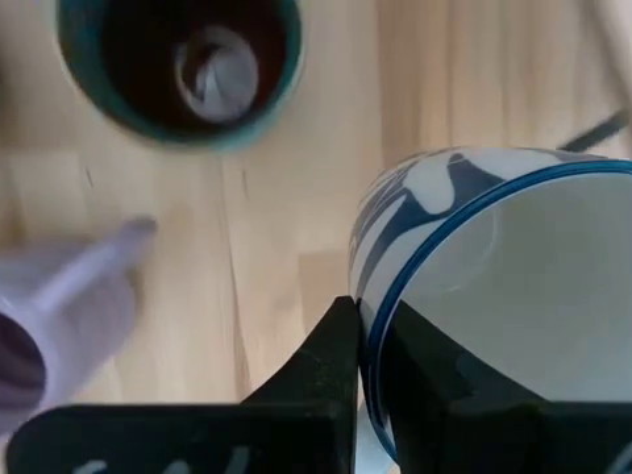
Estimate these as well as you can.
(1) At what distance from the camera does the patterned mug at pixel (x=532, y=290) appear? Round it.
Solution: Maybe 14 centimetres.
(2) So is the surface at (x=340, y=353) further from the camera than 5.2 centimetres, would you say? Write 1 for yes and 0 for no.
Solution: 1
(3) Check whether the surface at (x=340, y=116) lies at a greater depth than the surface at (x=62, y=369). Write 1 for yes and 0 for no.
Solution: 1
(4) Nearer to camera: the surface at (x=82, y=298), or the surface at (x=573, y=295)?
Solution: The surface at (x=573, y=295) is closest.
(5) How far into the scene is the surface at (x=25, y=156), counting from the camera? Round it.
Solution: Maybe 28 centimetres.
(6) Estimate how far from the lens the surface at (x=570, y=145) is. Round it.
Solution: About 31 centimetres from the camera.
